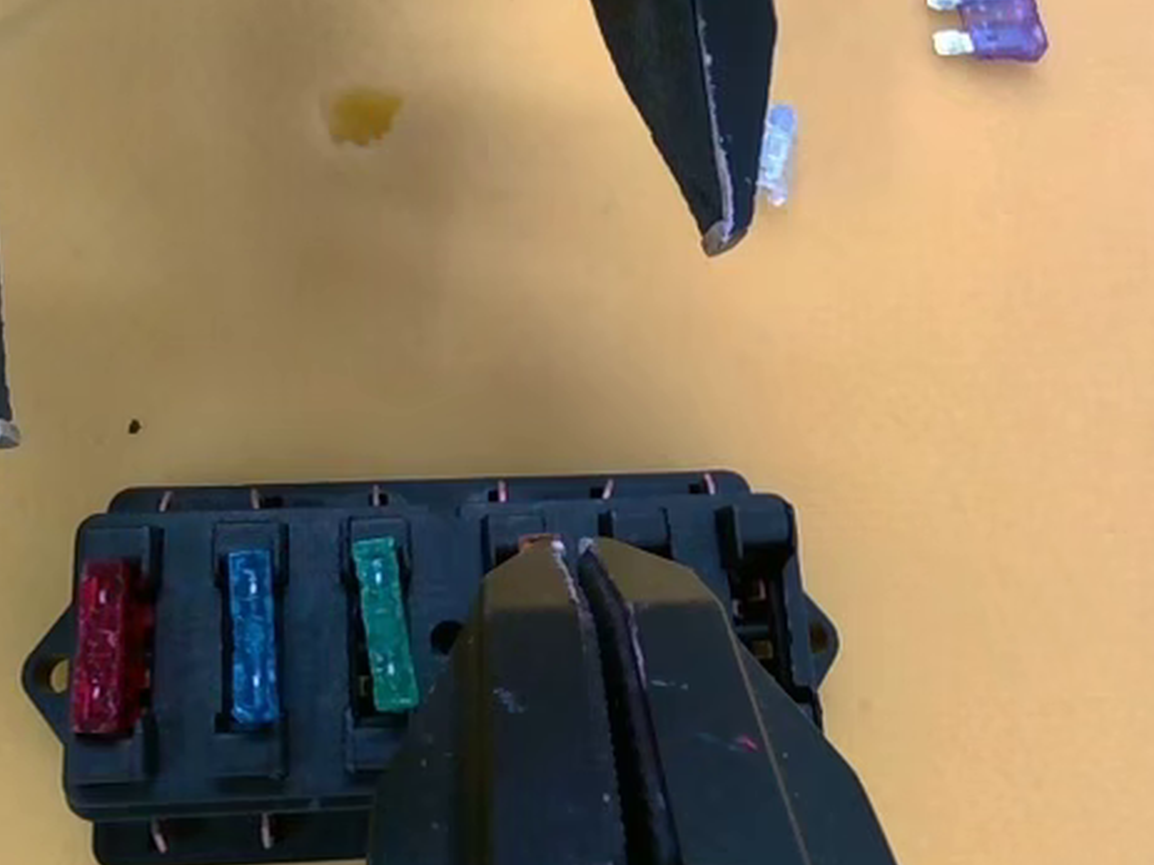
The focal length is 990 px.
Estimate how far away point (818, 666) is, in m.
0.14
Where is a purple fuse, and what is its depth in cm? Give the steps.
Position in the image: (995, 11)
Opposite edges: (932, 33), (1037, 11)
Size in pixels = sqrt((1037 - 932)^2 + (33 - 11)^2) = 107 px
Physical size: about 1.9 cm
Distance = focal length * physical size / size in pixels = 990 * 1.9 / 107 = 17.6 cm
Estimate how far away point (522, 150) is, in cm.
16.5
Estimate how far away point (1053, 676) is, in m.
0.15
